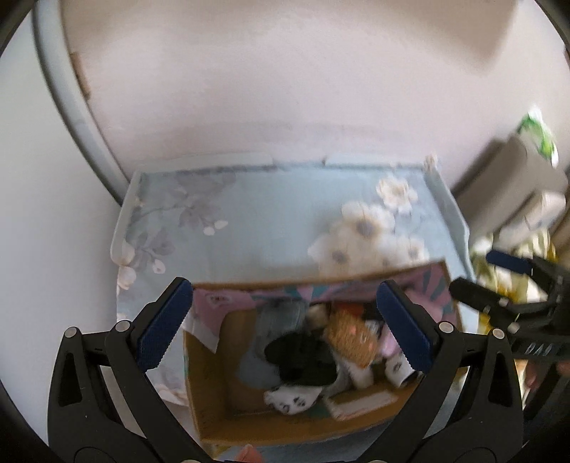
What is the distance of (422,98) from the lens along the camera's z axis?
0.275 metres

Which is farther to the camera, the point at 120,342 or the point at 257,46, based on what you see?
the point at 257,46

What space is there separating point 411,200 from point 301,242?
0.266m

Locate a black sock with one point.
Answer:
(303, 356)

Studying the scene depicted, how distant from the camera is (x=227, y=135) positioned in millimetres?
313

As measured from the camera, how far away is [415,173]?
1.437 ft

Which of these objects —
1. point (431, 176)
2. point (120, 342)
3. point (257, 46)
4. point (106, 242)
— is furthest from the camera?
point (431, 176)

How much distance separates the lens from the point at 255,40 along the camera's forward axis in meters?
0.196

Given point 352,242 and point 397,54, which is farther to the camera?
point 352,242

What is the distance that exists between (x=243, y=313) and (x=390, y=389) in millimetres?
250

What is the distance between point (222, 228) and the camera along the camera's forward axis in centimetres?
40.1

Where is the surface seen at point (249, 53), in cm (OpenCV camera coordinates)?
(-4.4, -21.6, 21.0)

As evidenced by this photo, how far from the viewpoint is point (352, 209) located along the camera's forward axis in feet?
1.372

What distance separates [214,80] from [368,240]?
0.379 m

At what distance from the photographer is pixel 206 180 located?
393mm

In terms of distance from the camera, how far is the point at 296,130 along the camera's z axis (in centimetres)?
32.3

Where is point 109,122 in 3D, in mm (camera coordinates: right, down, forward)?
(-291, -172, 244)

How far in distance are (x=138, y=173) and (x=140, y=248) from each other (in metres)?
0.149
